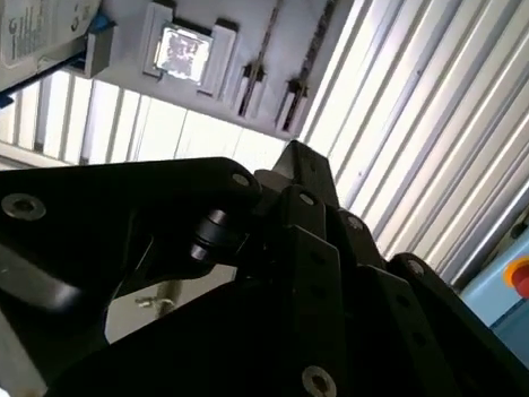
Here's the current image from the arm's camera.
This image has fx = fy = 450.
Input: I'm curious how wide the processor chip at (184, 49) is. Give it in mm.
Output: Maybe 37 mm.
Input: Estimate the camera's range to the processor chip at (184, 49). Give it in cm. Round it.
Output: Depth: 33 cm.
